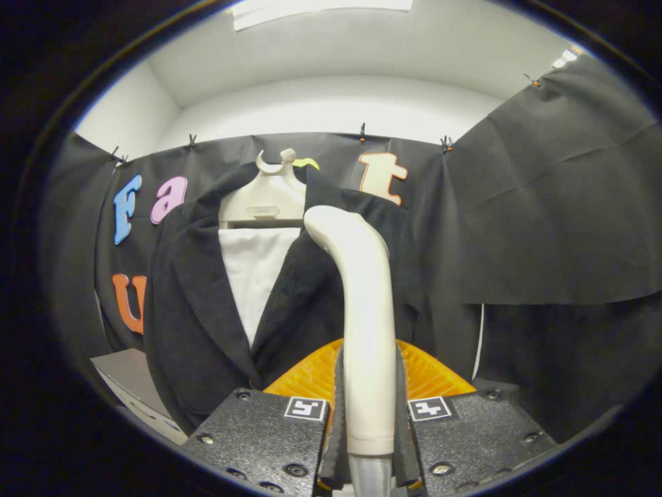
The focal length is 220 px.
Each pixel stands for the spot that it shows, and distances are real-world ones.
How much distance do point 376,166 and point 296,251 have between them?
2.432 feet

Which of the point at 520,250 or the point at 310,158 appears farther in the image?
the point at 310,158

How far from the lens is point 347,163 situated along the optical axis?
0.846m

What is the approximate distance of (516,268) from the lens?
0.445 meters

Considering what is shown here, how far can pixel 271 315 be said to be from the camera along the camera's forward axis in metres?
0.207

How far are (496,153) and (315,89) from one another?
0.967 m

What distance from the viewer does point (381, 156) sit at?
836 mm

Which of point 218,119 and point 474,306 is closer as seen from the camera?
point 474,306

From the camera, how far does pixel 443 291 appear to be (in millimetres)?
735

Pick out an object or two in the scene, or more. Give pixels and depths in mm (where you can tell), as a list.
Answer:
- dark jacket (201, 310): 209 mm
- grey box (129, 383)
- white cord (480, 338)
- cream hanger (267, 197)
- garment steamer (361, 304)

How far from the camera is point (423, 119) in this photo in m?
0.861

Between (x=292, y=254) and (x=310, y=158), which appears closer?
(x=292, y=254)

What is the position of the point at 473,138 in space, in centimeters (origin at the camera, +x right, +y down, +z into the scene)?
(51.7, -49.7, 61.7)

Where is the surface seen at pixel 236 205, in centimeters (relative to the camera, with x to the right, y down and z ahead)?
(-13.4, -6.7, 28.3)

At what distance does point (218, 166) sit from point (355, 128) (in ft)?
2.036

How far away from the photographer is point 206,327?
7.94 inches

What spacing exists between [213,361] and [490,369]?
871 millimetres

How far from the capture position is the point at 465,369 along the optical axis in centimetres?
60.0
